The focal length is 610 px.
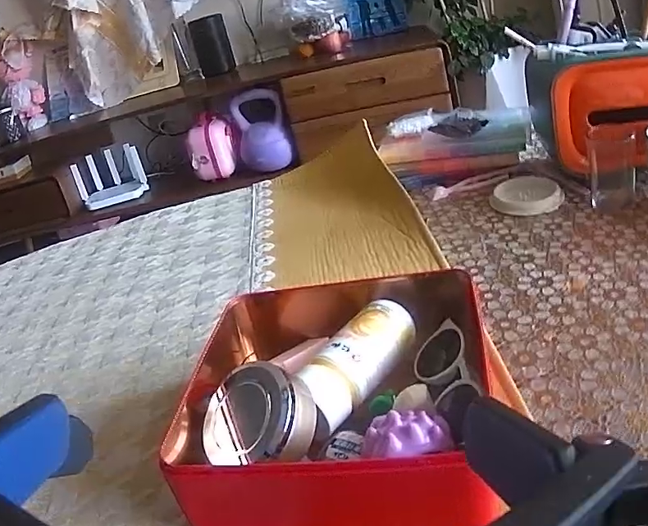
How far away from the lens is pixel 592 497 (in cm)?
7.2

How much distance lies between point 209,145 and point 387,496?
1744 mm

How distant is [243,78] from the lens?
190.2 cm

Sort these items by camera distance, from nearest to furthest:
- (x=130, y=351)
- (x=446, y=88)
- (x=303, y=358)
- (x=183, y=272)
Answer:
(x=303, y=358) < (x=130, y=351) < (x=183, y=272) < (x=446, y=88)

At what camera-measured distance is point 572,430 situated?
1.141 feet

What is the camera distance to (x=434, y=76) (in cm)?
175.8

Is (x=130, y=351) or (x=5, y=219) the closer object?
(x=130, y=351)

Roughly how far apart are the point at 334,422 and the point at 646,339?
0.776 feet

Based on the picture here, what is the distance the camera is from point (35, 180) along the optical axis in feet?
6.482

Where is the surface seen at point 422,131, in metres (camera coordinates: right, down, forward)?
(0.126, -0.166, 0.757)

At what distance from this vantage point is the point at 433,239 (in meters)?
0.615

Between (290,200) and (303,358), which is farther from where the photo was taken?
(290,200)

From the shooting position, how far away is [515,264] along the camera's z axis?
0.537m

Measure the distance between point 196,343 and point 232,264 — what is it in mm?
147

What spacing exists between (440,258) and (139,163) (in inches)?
67.40

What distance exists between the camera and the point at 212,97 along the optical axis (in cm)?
188.1

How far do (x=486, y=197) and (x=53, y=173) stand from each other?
1740mm

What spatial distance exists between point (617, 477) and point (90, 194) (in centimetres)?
224.6

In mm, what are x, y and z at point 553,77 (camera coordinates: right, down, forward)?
(242, -192, 587)

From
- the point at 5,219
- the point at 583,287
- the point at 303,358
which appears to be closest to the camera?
the point at 303,358

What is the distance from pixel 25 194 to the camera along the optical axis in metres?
2.001

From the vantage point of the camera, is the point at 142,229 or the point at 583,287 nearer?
the point at 583,287

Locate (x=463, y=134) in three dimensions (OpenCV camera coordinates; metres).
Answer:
(0.168, -0.152, 0.707)
